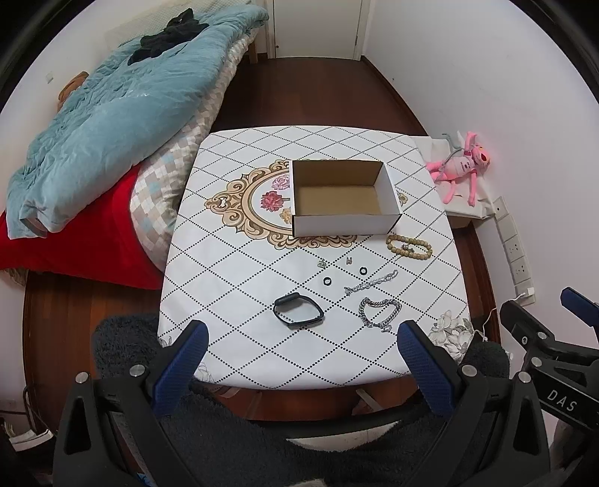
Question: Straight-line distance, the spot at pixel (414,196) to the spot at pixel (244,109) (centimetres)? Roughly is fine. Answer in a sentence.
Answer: As the crow flies, the spot at pixel (414,196) to the spot at pixel (244,109) is 130 cm.

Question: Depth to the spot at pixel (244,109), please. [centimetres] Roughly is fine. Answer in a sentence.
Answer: The depth at the spot at pixel (244,109) is 125 cm.

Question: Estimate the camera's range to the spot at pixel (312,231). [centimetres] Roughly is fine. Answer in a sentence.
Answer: Seen from the camera, the spot at pixel (312,231) lies at a depth of 39 cm.

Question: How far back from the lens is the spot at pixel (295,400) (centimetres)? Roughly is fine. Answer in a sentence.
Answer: The spot at pixel (295,400) is at a depth of 67 cm.

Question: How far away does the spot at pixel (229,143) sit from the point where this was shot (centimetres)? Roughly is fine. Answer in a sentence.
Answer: The camera sees the spot at pixel (229,143) at a depth of 50 cm.

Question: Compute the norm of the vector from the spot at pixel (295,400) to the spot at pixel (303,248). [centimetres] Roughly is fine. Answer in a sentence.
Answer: In the real scene, the spot at pixel (295,400) and the spot at pixel (303,248) are separated by 58 cm, point to point.

